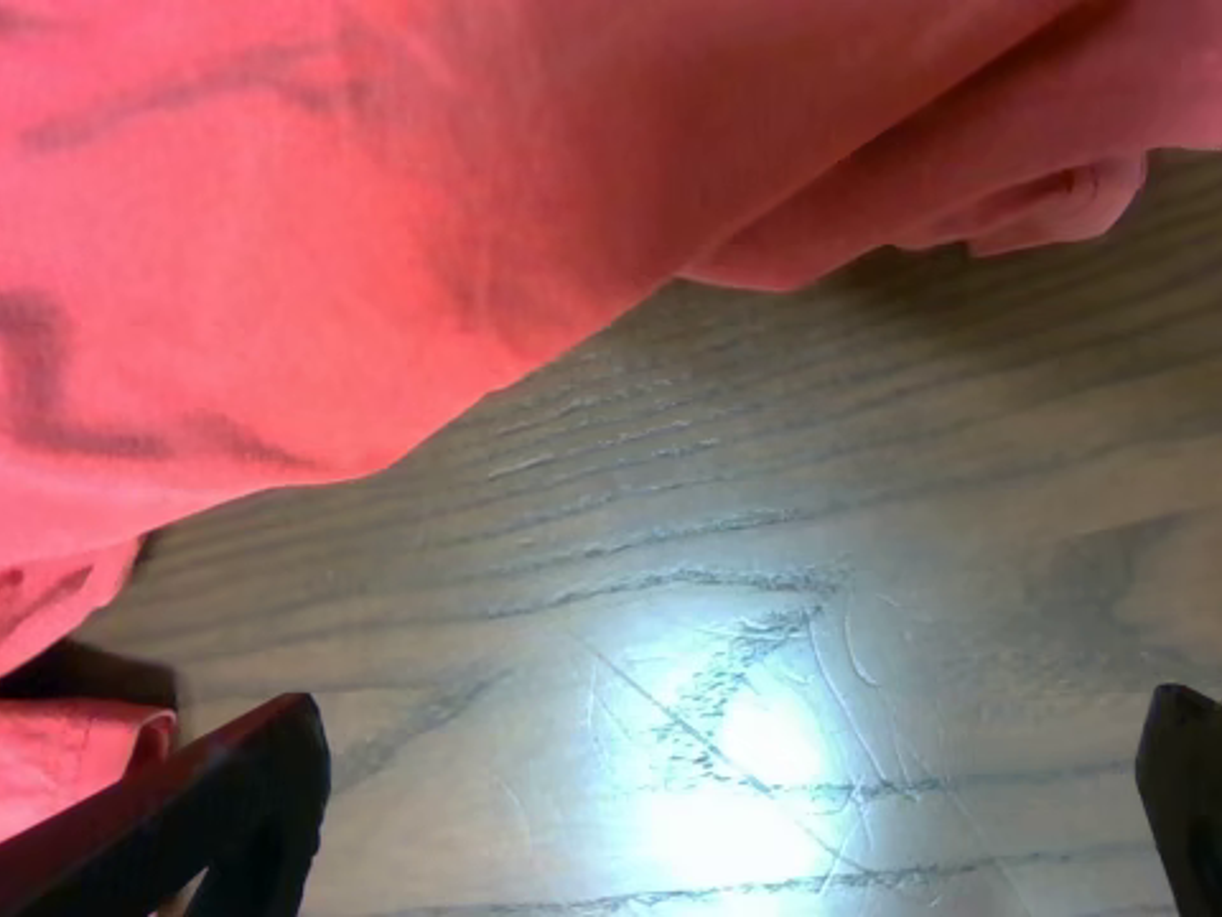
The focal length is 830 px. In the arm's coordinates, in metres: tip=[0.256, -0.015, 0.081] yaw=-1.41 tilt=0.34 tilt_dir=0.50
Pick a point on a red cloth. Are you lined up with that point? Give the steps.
Red cloth: at (294, 207)
Where the gripper would land: (775, 562)
Offset right in the picture ≈ -0.109 m
Offset up in the picture ≈ 0.079 m
Picture right, in the arm's axes = (cos(yaw), sin(yaw)) = (cos(-1.41), sin(-1.41)) = (0.160, -0.987)
Picture up, in the arm's axes = (-sin(yaw), cos(yaw)) = (0.987, 0.160)
Move = offset right × picture right + offset up × picture up = -0.109 × (0.160, -0.987) + 0.079 × (0.987, 0.160) = (0.061, 0.120) m
Target = tip + move = (0.256, -0.015) + (0.061, 0.120) = (0.317, 0.105) m
Length of the move = √(0.061² + 0.120²) = 0.135 m
Lined up (within 0.02 m)? 0.135 ≥ 0.02, so no
